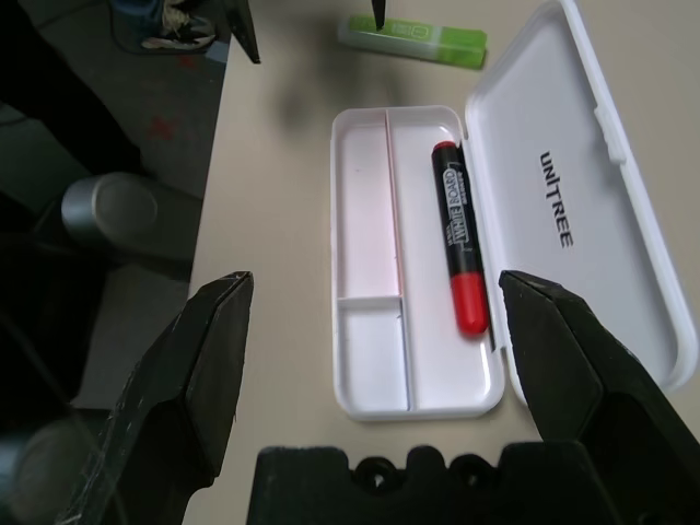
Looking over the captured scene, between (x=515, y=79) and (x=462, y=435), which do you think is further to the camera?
(x=515, y=79)

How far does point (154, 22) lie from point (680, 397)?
1541mm

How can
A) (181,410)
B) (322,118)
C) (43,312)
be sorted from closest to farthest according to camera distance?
(181,410) → (322,118) → (43,312)

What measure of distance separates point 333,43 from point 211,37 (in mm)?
1224

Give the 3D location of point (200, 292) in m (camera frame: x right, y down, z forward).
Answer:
(-0.034, 0.007, 0.104)

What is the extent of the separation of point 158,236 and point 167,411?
15.97 inches

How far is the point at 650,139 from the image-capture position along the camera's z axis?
28.4 centimetres

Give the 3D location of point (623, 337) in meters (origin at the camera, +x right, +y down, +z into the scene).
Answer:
(0.108, 0.029, 0.164)

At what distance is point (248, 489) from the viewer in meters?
0.215

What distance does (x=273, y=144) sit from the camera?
297 millimetres

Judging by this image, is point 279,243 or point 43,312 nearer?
point 279,243

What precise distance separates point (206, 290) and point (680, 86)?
0.359 m

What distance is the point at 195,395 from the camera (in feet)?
0.263

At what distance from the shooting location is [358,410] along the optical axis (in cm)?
22.2

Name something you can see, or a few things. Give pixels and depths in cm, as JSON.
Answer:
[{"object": "green highlighter", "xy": [412, 38], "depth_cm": 31.9}]

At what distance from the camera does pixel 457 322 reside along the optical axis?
234mm

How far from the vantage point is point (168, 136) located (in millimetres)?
1227

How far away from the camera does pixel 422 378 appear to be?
0.752ft
